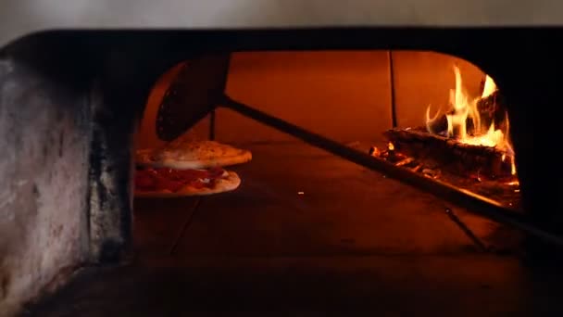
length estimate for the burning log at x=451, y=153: 0.32 m.
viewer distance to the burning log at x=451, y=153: 2.50 m.
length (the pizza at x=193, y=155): 0.30 m.
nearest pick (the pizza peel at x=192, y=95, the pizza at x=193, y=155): The pizza peel.
